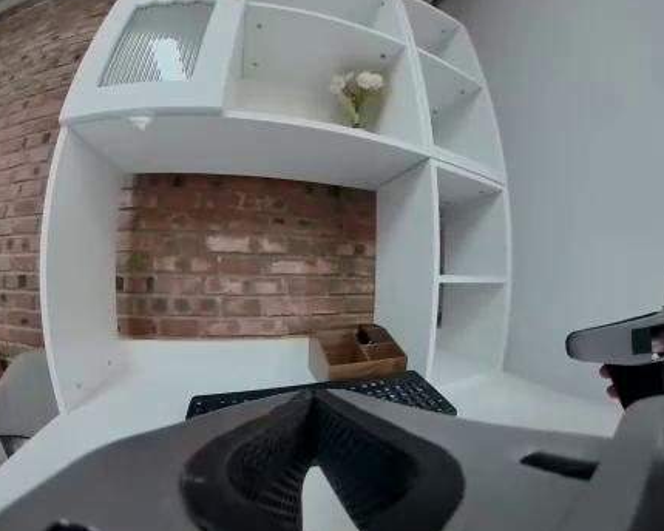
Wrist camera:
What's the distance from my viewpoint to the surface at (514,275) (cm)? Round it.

Estimated at 79 centimeters.

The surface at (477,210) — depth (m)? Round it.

Its depth is about 0.63 meters.

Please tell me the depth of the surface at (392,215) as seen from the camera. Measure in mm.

Maybe 594 millimeters.

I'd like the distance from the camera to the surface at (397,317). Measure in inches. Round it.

It's about 22 inches away.

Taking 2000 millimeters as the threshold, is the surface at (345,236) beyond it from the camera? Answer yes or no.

No.

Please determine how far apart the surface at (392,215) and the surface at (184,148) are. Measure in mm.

Approximately 507 millimeters.

